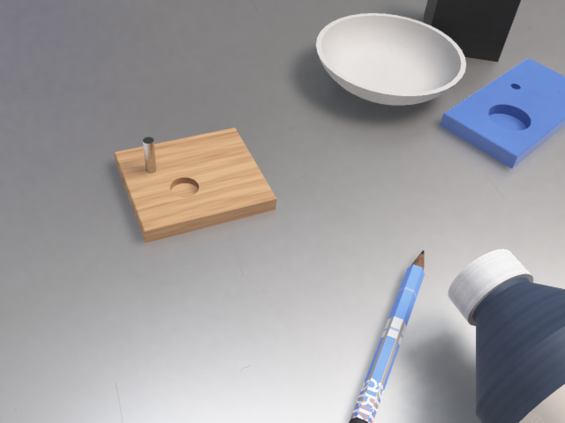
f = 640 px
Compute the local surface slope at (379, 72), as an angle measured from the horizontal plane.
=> 0 deg
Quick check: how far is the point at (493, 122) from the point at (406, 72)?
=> 7 cm
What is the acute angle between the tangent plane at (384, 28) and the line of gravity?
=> 35 deg
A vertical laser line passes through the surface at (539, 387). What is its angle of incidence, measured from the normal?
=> 51 deg
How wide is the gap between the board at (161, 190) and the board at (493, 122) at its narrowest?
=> 12 cm
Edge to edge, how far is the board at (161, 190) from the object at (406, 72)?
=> 7 cm
